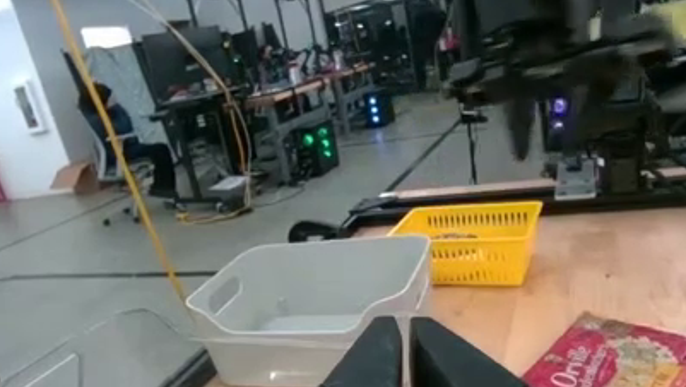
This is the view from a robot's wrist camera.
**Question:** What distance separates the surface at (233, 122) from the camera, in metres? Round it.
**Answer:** That's 4.46 metres.

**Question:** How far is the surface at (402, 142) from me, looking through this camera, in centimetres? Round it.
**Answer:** It's 523 centimetres away.

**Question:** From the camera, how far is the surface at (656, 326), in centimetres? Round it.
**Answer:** It's roughly 42 centimetres from the lens.

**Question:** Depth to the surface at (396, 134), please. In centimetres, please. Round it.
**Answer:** Around 558 centimetres.

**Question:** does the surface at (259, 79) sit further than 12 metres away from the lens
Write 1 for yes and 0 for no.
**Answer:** 0

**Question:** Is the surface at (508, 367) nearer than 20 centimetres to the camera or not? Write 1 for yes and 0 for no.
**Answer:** 0

